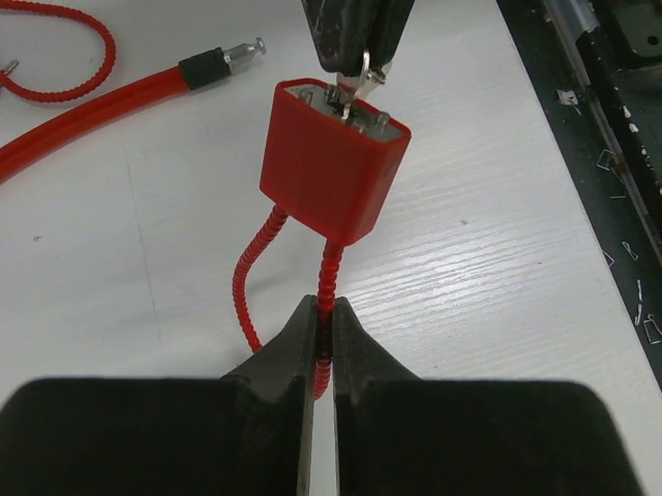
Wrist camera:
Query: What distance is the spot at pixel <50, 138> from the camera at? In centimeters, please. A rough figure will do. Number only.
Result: 22
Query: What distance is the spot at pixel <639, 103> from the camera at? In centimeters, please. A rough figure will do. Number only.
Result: 23
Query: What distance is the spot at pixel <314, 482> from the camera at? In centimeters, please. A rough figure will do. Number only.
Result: 19
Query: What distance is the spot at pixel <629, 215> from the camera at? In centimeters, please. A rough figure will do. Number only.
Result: 24
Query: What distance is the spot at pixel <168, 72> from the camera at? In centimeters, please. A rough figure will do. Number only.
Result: 22
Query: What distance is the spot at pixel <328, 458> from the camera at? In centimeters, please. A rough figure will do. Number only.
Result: 19
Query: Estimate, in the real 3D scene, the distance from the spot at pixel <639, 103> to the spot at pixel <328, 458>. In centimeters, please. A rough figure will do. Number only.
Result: 26
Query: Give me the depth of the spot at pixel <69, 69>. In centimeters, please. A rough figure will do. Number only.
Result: 24
